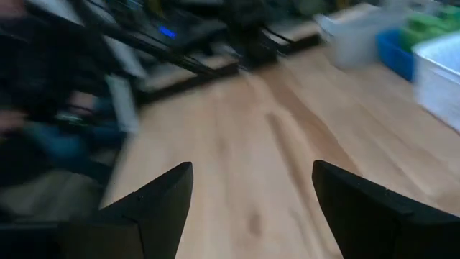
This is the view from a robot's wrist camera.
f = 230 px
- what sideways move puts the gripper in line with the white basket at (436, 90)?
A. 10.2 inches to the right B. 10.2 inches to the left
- A
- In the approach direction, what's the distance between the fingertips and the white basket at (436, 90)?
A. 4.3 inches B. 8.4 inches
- B
